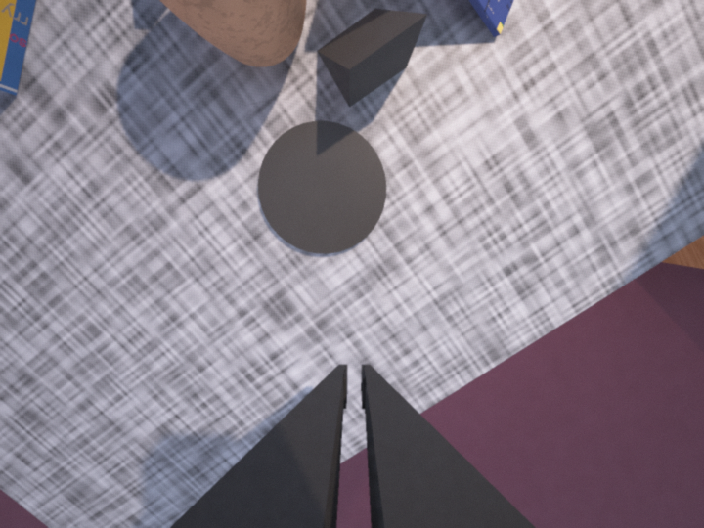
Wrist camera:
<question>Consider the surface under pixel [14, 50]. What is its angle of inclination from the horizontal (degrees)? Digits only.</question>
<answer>90</answer>
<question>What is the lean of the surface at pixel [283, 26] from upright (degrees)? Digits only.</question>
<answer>9</answer>
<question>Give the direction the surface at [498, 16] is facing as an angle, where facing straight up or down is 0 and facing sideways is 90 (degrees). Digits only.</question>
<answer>33</answer>
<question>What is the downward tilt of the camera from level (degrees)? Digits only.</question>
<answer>79</answer>
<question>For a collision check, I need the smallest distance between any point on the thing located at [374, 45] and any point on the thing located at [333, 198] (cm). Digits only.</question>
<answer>1.3</answer>
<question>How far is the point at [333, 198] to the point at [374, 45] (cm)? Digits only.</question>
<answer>9.0</answer>
